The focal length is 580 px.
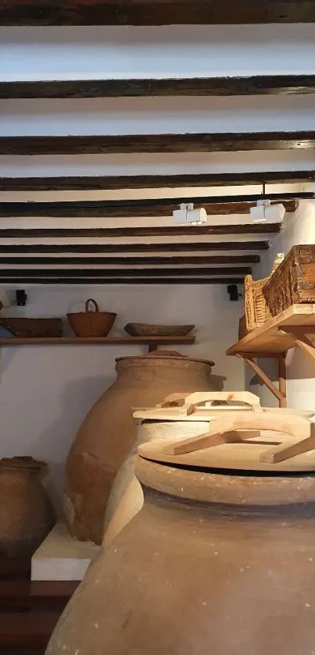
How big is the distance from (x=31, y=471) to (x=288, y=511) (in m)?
2.98

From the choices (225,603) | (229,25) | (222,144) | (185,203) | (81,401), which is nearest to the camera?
(225,603)

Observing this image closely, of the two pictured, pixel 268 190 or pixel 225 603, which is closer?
pixel 225 603

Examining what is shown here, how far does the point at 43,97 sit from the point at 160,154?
2.02 feet

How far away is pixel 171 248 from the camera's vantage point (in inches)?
136

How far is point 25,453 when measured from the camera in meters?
4.12

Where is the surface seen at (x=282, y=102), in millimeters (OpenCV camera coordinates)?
(393, -708, 1826)

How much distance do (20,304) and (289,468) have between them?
141 inches

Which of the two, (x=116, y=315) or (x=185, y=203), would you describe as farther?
(x=116, y=315)

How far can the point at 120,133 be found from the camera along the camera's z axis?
76.4 inches

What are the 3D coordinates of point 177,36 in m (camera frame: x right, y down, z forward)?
(0.05, -0.74, 1.47)

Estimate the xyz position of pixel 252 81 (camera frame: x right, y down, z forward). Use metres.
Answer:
(0.26, -0.68, 1.61)

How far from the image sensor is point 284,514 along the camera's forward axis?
0.88 m

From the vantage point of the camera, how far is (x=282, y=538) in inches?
33.9

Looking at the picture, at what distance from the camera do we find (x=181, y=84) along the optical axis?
1611 millimetres

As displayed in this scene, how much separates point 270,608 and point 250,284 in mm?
1830

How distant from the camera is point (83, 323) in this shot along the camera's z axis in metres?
3.96

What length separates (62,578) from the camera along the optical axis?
2.93 metres

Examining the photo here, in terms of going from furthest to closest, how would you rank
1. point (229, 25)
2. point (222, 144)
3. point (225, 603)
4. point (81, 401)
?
point (81, 401), point (222, 144), point (229, 25), point (225, 603)

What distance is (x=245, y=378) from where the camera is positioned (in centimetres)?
408

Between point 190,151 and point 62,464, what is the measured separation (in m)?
2.70

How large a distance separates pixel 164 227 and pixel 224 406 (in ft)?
4.07
